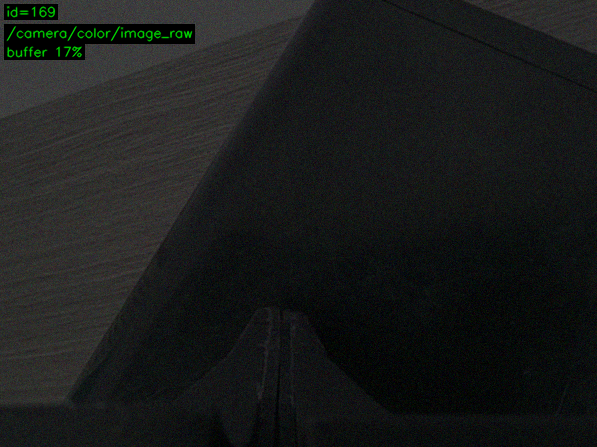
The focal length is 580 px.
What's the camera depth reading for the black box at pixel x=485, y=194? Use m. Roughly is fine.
around 0.14 m
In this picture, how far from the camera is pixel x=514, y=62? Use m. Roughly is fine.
around 0.14 m
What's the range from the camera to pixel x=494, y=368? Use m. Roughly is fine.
around 0.13 m
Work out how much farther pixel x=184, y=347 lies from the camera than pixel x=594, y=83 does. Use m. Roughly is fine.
around 0.03 m
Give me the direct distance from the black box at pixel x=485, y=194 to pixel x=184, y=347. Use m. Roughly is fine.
around 0.09 m
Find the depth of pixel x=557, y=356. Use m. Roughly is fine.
around 0.12 m
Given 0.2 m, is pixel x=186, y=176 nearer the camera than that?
no
